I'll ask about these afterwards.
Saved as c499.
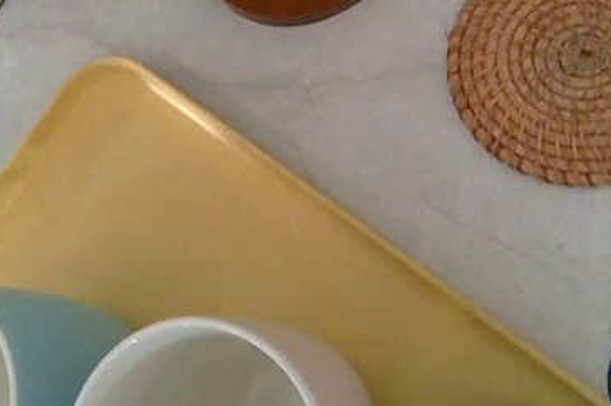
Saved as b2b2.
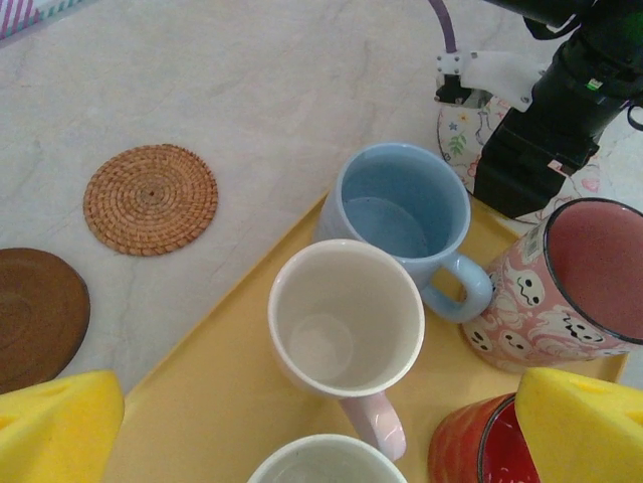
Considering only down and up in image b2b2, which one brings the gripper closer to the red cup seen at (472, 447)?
down

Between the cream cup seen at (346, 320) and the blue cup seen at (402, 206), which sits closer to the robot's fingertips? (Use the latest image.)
the cream cup

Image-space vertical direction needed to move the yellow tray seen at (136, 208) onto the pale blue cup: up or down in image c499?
down

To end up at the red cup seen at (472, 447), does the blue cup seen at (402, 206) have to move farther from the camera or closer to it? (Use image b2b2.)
closer

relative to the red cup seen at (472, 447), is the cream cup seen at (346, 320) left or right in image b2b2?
left

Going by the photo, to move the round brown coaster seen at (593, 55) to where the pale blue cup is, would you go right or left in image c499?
left

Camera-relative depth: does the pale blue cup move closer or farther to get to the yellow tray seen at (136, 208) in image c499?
farther

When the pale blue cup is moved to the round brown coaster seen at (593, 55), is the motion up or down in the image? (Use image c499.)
up

